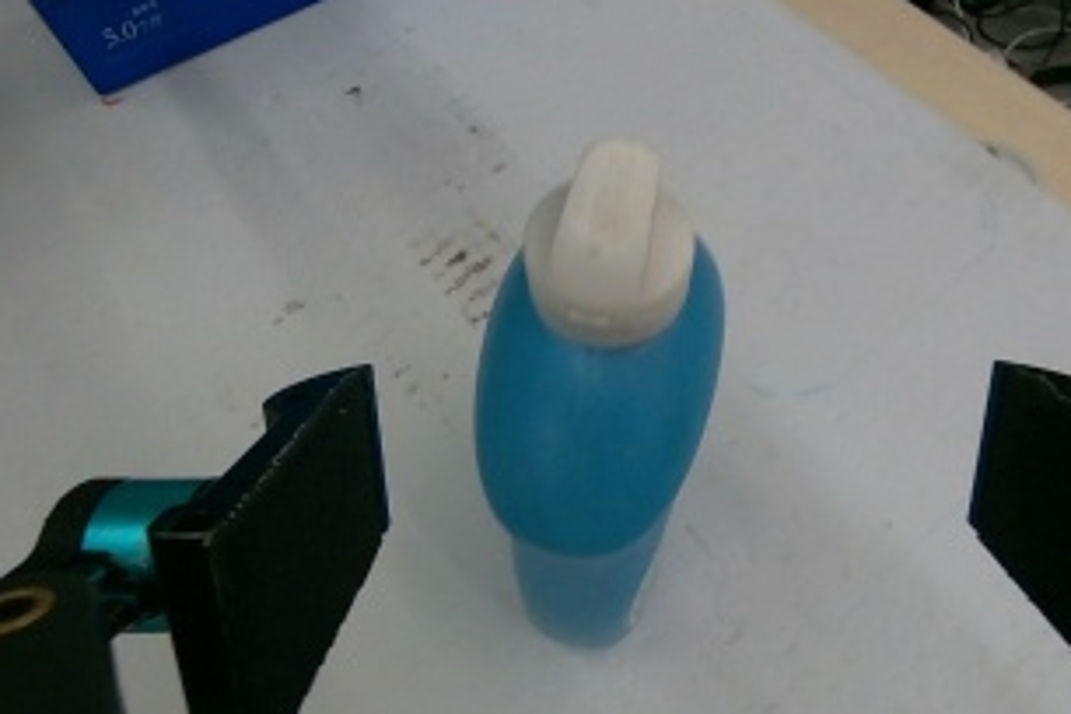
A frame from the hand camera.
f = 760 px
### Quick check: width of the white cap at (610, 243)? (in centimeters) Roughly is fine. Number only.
3

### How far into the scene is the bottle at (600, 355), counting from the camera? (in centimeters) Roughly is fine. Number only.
15

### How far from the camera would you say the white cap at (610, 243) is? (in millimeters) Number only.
135

